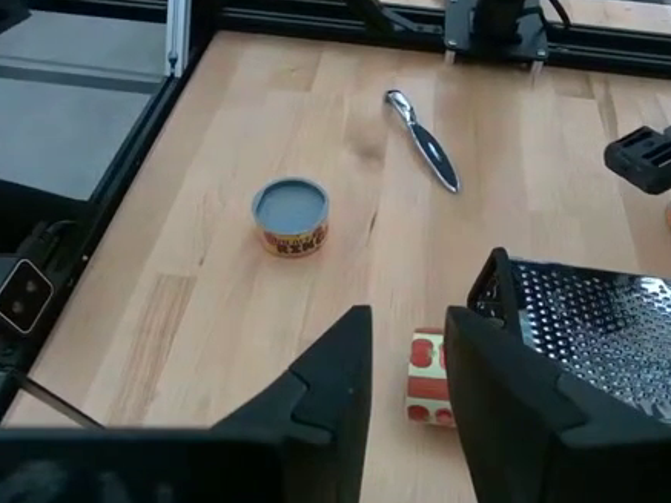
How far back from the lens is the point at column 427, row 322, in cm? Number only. 39.4
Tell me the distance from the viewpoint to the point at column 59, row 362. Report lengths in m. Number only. 0.377
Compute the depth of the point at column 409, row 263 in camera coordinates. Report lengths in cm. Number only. 42.9
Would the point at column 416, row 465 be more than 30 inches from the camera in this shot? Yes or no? no
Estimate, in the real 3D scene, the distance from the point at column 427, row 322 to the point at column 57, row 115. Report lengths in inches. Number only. 67.4
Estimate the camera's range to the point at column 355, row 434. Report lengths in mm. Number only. 74
